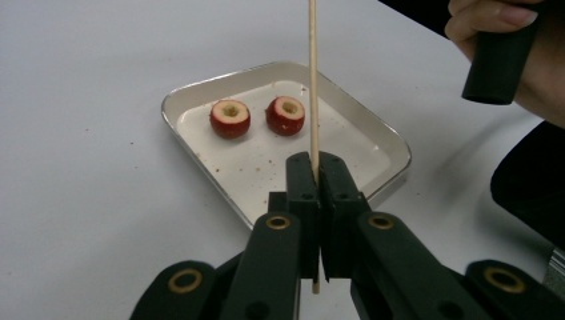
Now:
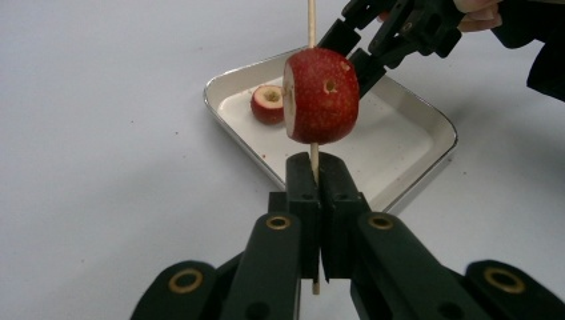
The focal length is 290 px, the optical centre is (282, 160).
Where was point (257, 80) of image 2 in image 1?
[219, 94]
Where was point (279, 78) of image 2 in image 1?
[240, 93]
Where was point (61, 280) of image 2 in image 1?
out of view
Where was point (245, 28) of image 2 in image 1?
[216, 42]
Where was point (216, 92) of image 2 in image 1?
[176, 104]
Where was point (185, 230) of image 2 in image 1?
[127, 243]
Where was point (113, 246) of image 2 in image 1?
[46, 259]
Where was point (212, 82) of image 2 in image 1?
[172, 93]
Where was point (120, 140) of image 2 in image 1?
[70, 149]
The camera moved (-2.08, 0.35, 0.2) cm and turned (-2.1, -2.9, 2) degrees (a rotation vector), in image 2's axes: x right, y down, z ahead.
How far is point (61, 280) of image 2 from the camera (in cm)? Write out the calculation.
Same point in image 1: out of view, so can't triangulate
Estimated depth ≈ 13.2 cm
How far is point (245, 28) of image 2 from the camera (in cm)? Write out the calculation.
Same point in image 1: (216, 42)
Lens distortion: small
Without the rotation = (216, 42) rotated by (2.1, 2.9, -2) degrees = (226, 33)
Disparity in x = 226 - 245 = -19 px
Pixels from centre = 226 - 282 = -56 px
Depth = (focal length × move right - pixels from centre × move ahead) / disparity = (290 × (-2.08) - (-56) × 0.2) / (-19) = (-603.2 - (-11.2)) / (-19) = -592 / (-19) = 31.2 cm
